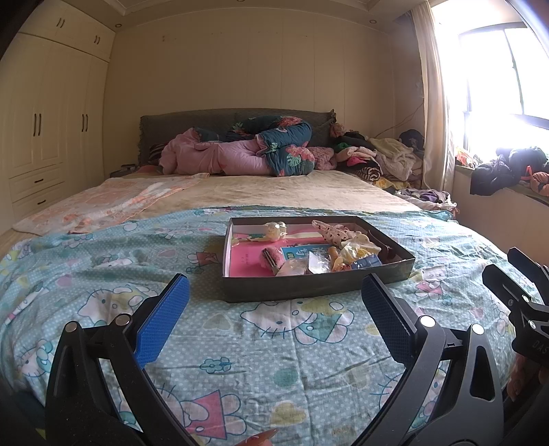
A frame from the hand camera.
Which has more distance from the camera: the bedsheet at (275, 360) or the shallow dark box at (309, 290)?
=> the shallow dark box
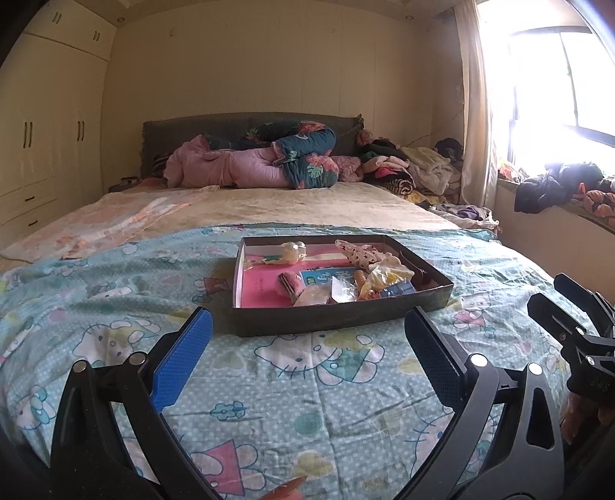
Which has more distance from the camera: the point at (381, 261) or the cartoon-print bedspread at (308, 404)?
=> the point at (381, 261)
